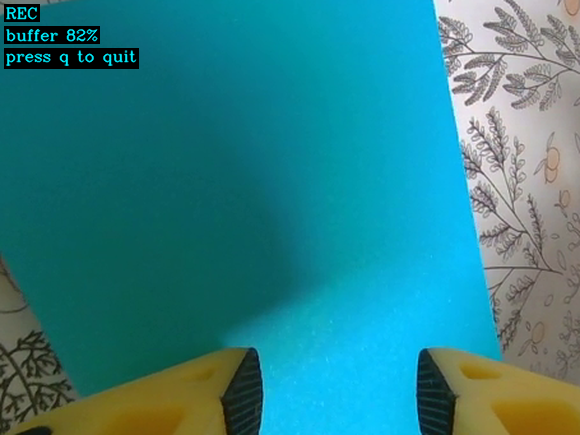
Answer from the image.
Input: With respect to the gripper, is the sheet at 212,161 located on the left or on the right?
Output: left
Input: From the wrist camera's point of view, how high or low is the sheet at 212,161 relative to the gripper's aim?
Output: 3.7 centimetres up
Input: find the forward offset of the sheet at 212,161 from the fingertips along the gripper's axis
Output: 1.4 centimetres
